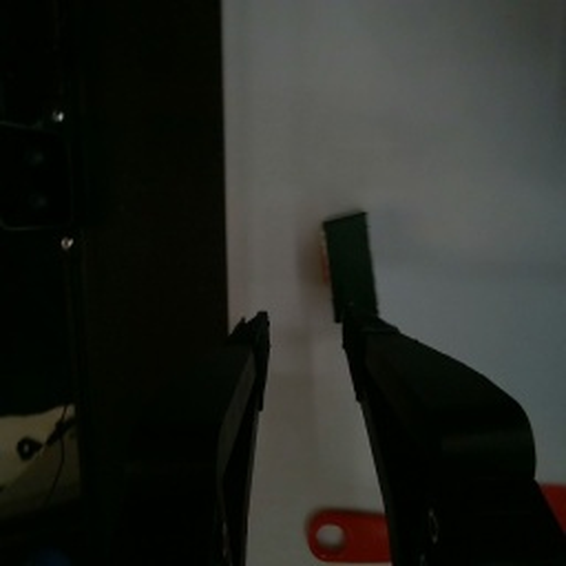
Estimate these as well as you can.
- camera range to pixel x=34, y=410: 0.240 metres
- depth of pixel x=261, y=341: 0.128 metres
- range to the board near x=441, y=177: 0.176 metres
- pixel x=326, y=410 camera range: 0.207 metres
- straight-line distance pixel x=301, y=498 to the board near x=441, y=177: 0.164 metres
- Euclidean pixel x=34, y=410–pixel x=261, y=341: 0.208 metres
